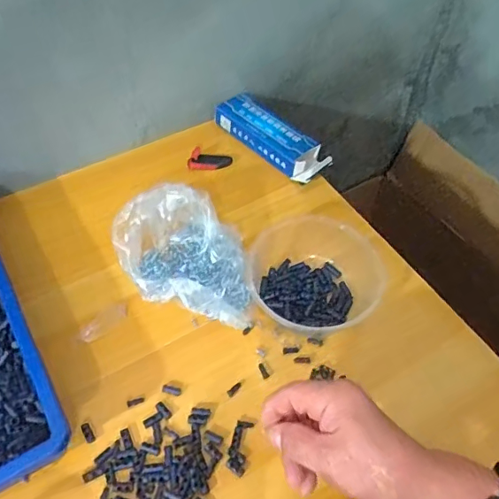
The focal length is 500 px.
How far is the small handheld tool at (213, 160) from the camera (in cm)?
68.0
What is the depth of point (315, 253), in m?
0.521
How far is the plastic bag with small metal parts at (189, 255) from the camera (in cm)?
55.3
